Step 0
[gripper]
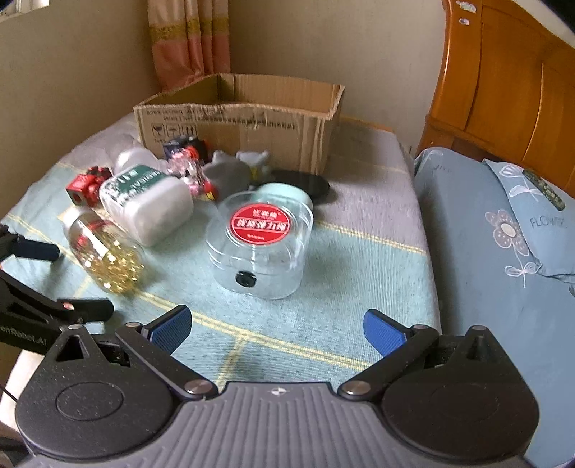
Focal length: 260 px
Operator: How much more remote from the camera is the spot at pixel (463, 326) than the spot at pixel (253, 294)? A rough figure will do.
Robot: around 11 cm
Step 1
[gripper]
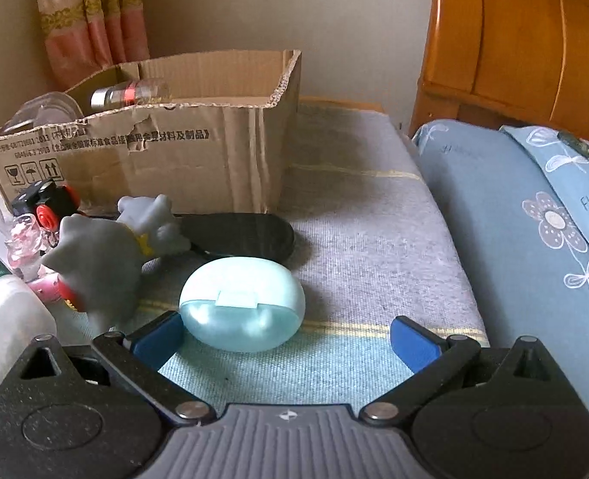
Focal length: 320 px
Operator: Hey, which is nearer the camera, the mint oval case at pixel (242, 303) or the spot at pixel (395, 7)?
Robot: the mint oval case at pixel (242, 303)
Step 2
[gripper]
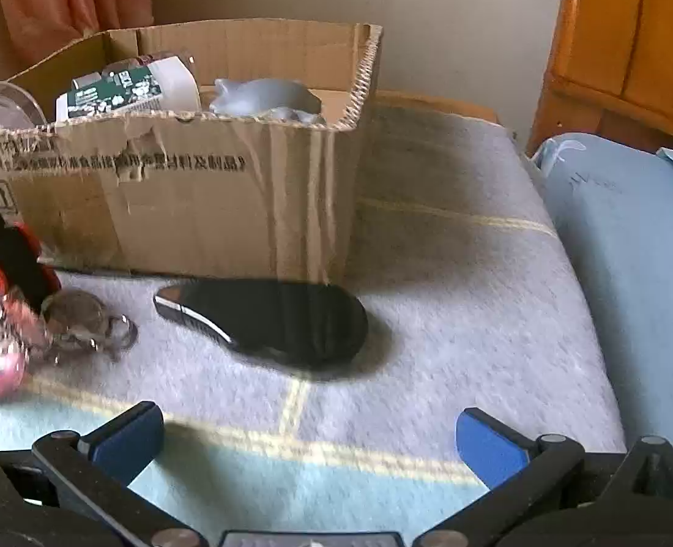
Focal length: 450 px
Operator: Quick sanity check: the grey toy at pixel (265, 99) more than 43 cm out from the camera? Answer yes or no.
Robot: no
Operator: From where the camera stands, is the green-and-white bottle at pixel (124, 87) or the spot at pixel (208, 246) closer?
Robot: the spot at pixel (208, 246)
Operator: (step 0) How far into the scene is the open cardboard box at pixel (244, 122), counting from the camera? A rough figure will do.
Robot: around 27 cm
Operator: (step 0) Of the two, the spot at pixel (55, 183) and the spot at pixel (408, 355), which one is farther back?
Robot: the spot at pixel (55, 183)
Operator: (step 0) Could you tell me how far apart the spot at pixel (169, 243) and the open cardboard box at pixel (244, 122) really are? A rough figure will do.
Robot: around 15 cm
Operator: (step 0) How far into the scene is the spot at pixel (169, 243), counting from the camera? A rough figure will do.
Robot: around 23 cm
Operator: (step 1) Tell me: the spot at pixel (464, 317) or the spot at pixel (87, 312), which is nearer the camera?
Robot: the spot at pixel (87, 312)
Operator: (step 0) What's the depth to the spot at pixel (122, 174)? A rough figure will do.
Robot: around 23 cm
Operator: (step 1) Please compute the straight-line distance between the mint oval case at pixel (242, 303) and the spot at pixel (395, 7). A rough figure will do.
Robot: around 86 cm
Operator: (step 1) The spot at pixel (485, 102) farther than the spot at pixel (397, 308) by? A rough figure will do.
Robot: around 43 cm
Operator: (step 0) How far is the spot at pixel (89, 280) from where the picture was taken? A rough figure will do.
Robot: around 19 cm
